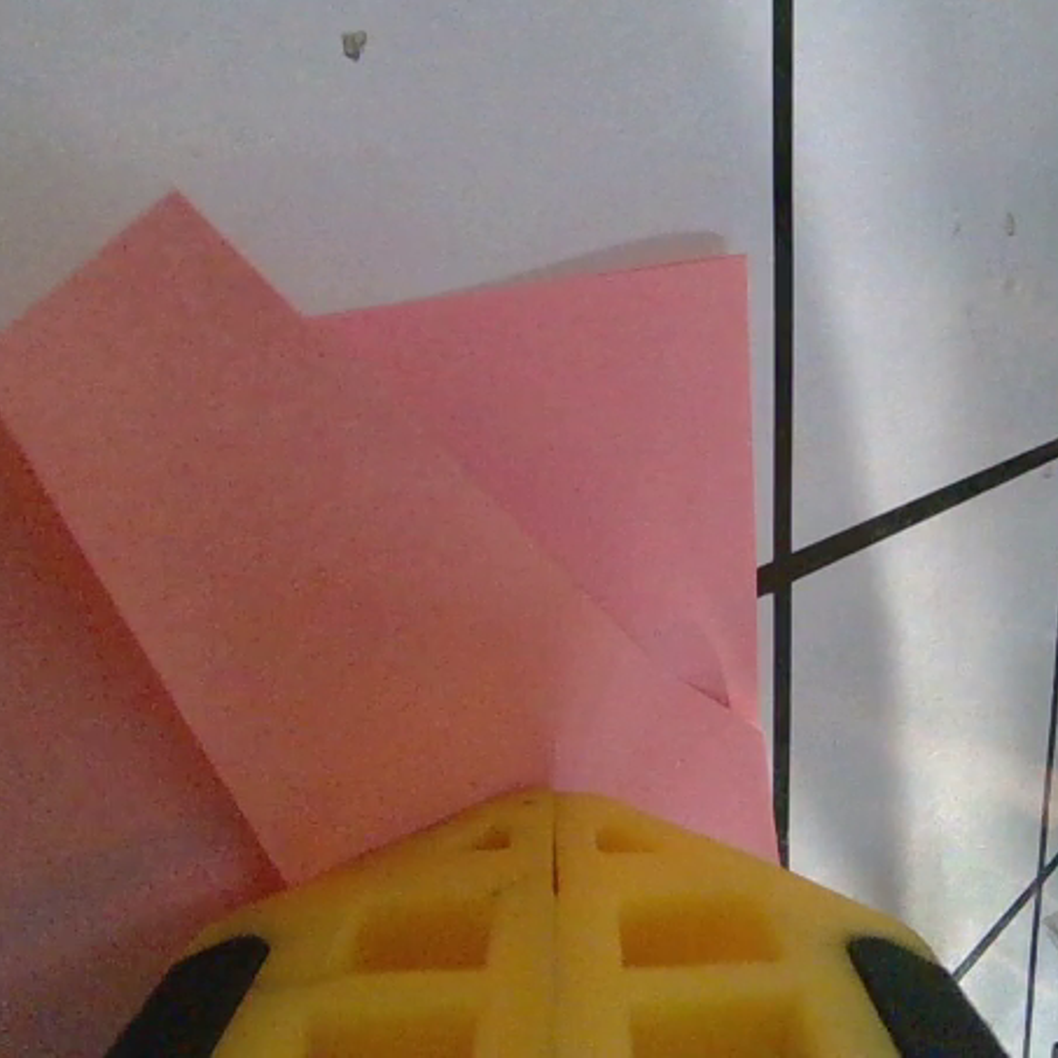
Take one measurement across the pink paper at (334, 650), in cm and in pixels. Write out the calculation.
Real size ≈ 3.2 cm
Edges: (220, 774), (481, 491)
Apparent size = √((481 - 220)² + (774 - 491)²) = 385 px
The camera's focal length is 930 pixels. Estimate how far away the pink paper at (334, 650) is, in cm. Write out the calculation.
Distance from the camera = focal length × real size / apparent size = 930 × 3.2 / 385 = 7.7 cm
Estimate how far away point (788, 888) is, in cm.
7.1
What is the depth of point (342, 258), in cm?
7.1
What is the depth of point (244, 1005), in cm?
5.7
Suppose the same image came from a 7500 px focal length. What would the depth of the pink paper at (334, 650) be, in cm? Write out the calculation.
Distance from the camera = focal length × real size / apparent size = 7500 × 3.2 / 385 = 62.3 cm
